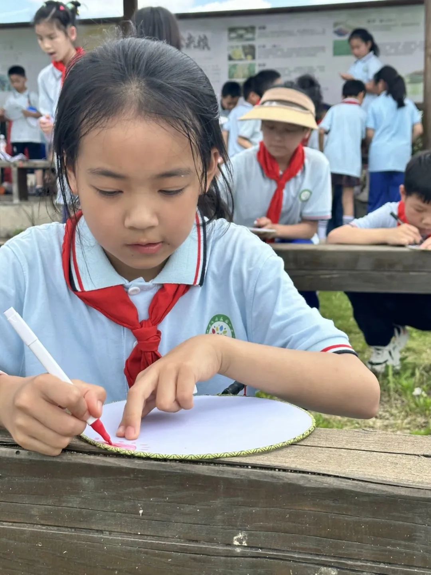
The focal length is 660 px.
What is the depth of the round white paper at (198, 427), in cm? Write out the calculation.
Opposite edges: (85, 427), (314, 427)
Actual size: about 30.9 cm
Size in pixels = 314 - 85 = 229 px
Distance from the camera = focal length * actual size / size in pixels = 660 * 30.9 / 229 = 89.1 cm
